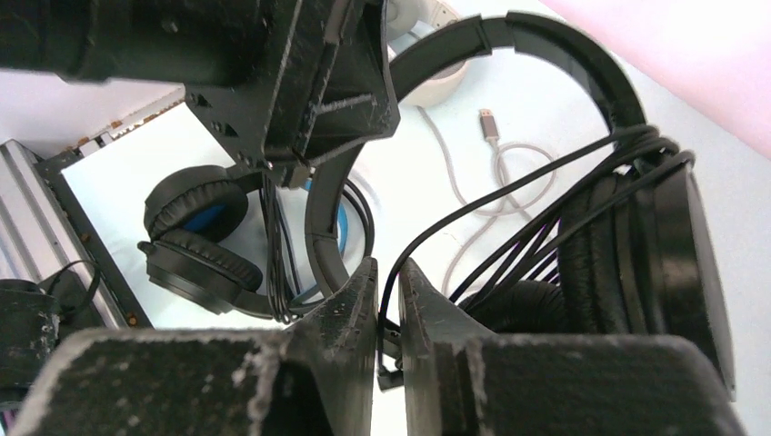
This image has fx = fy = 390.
- Test item: indicate whether the black headband is located left or right of the gripper.
- Confirmed: right.
- Going 10 centimeters along the direction the fingers point: short of the black headband still? (Y/N)
- N.
- How far forward must the end effector still travel before its fingertips draw even with the earcup near (180, 240)?
- 12.0 centimeters ahead.
- Determine whether the thin black on-ear headphones near (633, 282) is within 3.6 centimeters of the end-effector fingertips. (Y/N)
- N.
